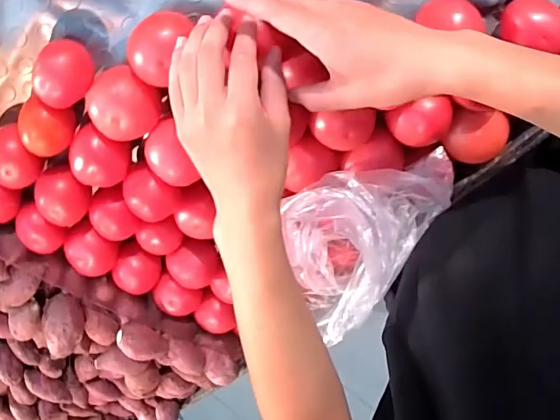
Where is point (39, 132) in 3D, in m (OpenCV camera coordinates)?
(-0.248, -0.072, 0.473)

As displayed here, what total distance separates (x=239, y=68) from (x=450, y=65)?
0.511ft

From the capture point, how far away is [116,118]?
0.457 meters

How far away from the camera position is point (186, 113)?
1.280 ft

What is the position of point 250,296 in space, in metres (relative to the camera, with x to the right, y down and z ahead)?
(-0.027, 0.074, 0.436)

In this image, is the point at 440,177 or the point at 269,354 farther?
the point at 440,177

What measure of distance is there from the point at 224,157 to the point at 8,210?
333 mm

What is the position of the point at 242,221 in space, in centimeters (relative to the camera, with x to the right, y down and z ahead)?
(-3.0, 1.0, 41.2)

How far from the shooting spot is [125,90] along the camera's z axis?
1.466 feet

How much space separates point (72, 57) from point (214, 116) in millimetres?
183

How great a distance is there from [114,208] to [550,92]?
1.497ft

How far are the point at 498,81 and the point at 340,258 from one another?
0.323 m

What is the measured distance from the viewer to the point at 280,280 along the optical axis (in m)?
0.430

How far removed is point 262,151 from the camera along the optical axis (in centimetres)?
38.9

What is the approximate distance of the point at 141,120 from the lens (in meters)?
0.466

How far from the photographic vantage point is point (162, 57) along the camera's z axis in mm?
422

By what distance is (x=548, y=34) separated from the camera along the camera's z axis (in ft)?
1.350

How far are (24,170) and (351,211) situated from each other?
0.356 metres

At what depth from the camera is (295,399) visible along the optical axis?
436mm
